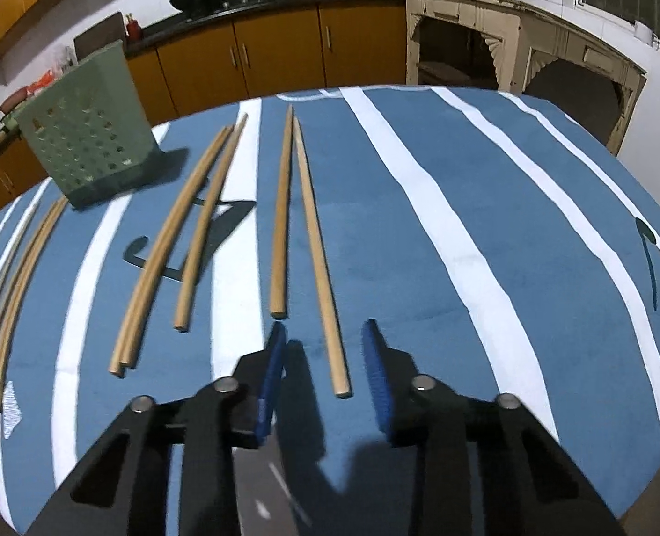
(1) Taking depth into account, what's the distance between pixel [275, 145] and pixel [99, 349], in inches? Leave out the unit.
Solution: 8.7
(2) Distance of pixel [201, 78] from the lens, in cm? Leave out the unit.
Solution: 103.2
